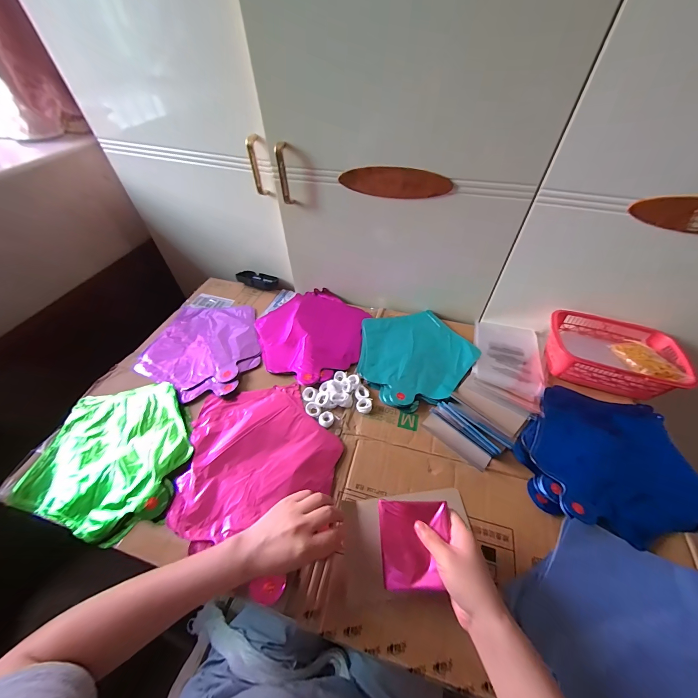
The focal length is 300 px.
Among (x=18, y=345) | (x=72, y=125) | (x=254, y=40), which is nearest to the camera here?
(x=254, y=40)

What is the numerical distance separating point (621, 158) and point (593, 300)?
26.9 centimetres

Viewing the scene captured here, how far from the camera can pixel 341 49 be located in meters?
0.521

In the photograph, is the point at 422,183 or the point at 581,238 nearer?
the point at 422,183

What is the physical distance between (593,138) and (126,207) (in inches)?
52.06

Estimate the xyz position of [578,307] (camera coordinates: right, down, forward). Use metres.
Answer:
(0.516, -0.094, 0.667)

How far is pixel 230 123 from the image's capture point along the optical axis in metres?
1.623

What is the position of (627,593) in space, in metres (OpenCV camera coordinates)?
(0.343, 0.301, 0.365)

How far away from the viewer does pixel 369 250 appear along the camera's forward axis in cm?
66.1

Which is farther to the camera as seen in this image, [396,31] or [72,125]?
[72,125]

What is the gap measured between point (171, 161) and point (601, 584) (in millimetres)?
1395

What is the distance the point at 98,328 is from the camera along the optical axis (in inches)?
36.54

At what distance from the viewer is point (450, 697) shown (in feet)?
1.613

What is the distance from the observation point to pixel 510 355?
606mm

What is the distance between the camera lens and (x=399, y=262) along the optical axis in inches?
26.57

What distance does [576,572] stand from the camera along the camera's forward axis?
0.377 metres

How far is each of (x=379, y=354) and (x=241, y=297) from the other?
403 mm

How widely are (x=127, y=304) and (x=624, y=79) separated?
1309 millimetres

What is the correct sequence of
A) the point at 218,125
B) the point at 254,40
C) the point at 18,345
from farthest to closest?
the point at 218,125, the point at 18,345, the point at 254,40

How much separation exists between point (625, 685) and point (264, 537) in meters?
0.414

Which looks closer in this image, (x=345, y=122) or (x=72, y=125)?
(x=345, y=122)

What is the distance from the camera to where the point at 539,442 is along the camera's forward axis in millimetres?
480

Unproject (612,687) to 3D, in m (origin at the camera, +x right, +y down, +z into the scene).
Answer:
(0.277, 0.355, 0.311)
